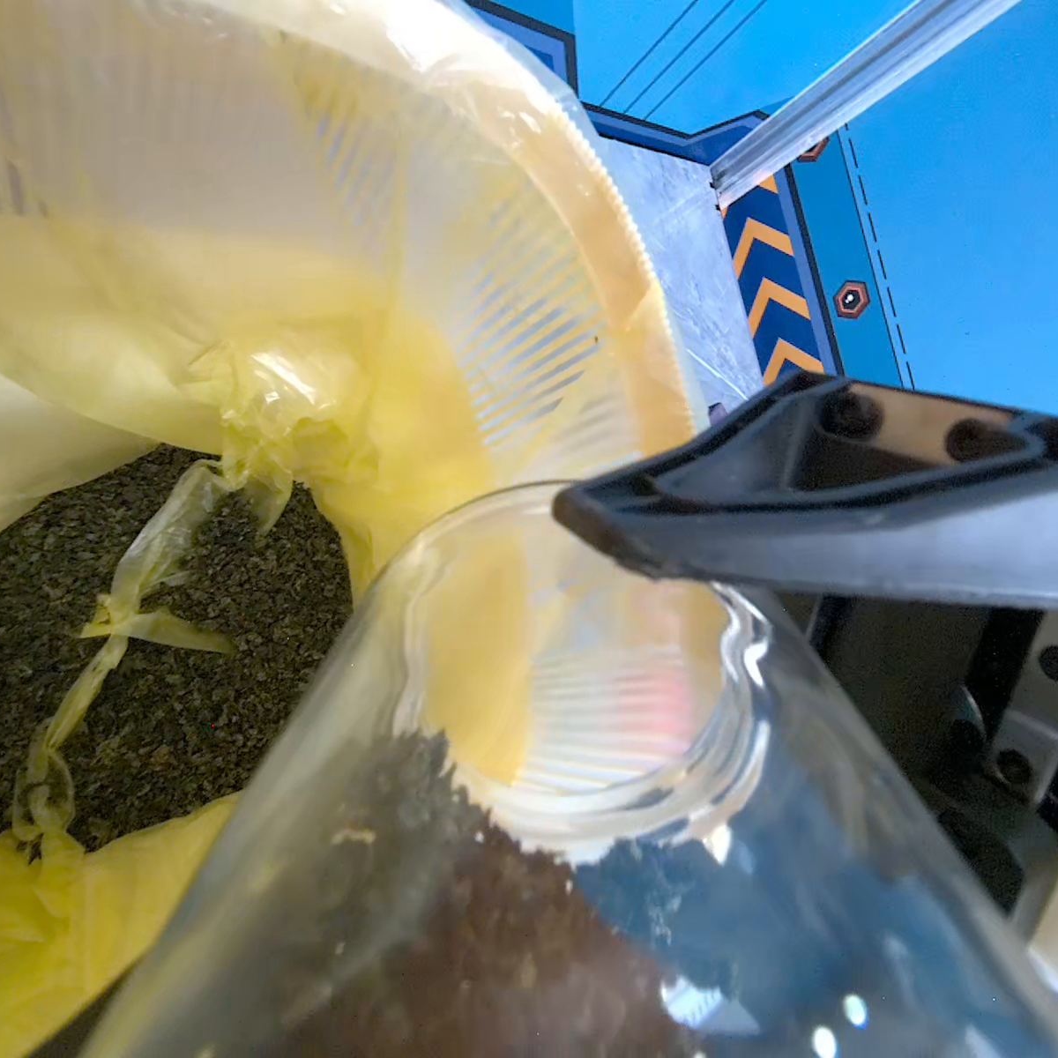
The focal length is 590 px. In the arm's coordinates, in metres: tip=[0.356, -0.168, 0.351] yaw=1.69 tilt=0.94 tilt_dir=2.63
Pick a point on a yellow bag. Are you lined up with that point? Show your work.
Yellow bag: pixel (265, 233)
Going straight down, the gripper lands at: (229, 727)
Error right in the image ≈ -0.041 m (measured parallel to the ground, though from here the point appears right of the landing spot)
Error up in the image ≈ 0.150 m
Image right, in the arm's axes = (cos(yaw), sin(yaw)) = (cos(1.69), sin(1.69)) = (-0.119, 0.993)
Image up, in the arm's axes = (-sin(yaw), cos(yaw)) = (-0.993, -0.119)
Move = error right · image right + error up · image up = -0.041 · (-0.119, 0.993) + 0.150 · (-0.993, -0.119) = (-0.144, -0.059) m
Target = tip + move = (0.356, -0.168) + (-0.144, -0.059) = (0.212, -0.227) m
Length of the move = √((-0.144)² + (-0.059)²) = 0.156 m
Lined up (within 0.02 m)? 0.156 ≥ 0.02, so no
